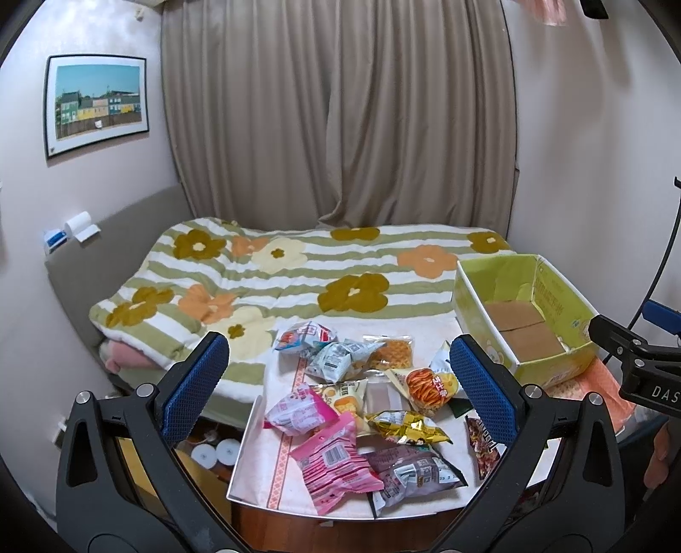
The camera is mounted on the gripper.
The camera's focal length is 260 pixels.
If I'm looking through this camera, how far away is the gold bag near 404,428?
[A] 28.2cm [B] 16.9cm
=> A
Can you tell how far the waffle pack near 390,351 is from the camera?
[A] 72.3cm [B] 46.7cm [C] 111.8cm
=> B
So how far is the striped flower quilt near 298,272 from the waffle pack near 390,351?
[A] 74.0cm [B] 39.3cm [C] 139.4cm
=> A
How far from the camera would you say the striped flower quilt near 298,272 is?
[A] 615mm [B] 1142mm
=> B
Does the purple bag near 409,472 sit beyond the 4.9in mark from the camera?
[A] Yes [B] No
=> A
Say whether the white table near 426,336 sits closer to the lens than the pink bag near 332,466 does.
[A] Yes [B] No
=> B
